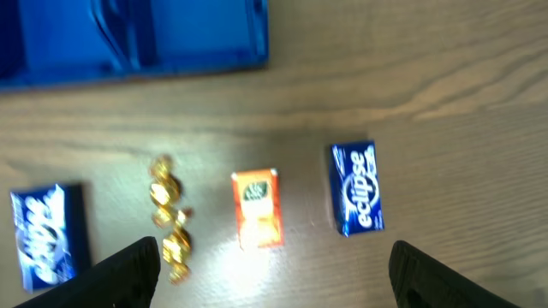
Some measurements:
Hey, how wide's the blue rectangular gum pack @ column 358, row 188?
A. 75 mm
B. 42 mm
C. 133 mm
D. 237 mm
B
